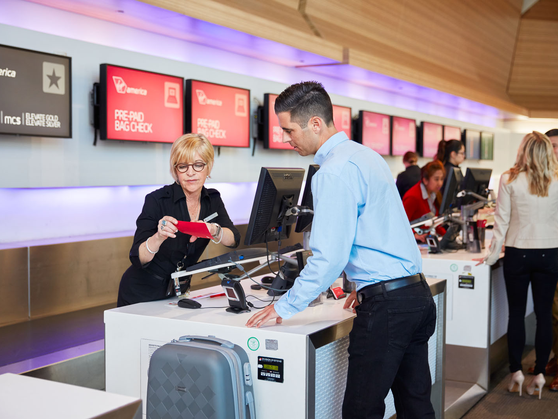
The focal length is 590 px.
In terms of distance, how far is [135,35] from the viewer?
186 inches

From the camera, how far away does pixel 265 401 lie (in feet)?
6.80

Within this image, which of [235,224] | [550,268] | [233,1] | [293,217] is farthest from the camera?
[235,224]

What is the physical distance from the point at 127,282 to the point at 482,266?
2.30 m

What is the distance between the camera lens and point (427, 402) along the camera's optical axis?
2058mm

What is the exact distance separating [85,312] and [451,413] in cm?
248

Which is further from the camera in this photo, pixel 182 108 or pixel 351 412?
pixel 182 108

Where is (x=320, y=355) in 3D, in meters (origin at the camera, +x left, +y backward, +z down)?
(-0.15, -2.15, 0.53)

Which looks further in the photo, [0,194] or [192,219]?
[0,194]

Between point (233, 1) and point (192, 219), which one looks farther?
point (233, 1)

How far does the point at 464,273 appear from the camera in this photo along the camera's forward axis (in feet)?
12.8

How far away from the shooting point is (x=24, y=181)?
12.9 feet

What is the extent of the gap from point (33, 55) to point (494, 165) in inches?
429

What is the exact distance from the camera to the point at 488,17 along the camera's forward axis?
9709mm

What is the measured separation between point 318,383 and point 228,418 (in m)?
0.37

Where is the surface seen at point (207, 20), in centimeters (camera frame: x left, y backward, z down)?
(52, -426, -137)

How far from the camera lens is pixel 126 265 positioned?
450 centimetres

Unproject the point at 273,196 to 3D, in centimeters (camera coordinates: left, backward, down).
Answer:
(2, -227, -5)

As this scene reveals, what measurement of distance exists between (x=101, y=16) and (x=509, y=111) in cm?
877

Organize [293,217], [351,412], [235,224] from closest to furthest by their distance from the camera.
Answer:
[351,412]
[293,217]
[235,224]

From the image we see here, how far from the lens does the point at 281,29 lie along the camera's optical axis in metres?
5.01

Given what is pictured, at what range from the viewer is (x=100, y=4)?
3.96 meters

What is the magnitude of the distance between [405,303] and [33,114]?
9.48 ft
